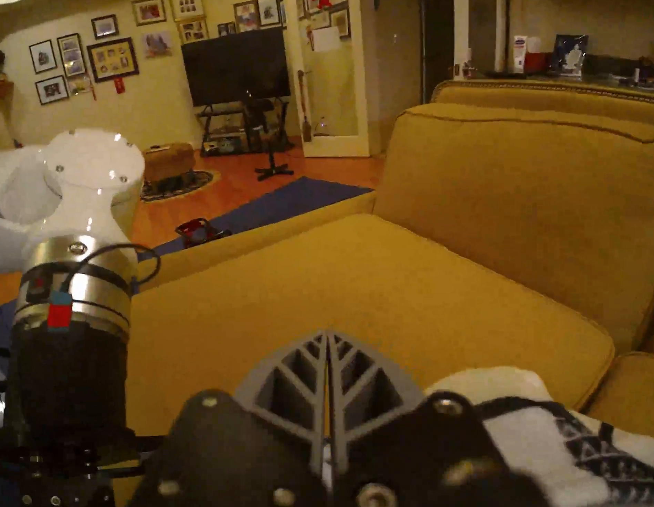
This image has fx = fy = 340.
depth gap the surface at (139, 20) vs the surface at (386, 3) (metres): 0.79
the surface at (40, 422) distance from lens (metres): 0.12
the surface at (513, 95) distance from lens (metres): 0.72
the surface at (608, 23) range from camera (metres): 1.37
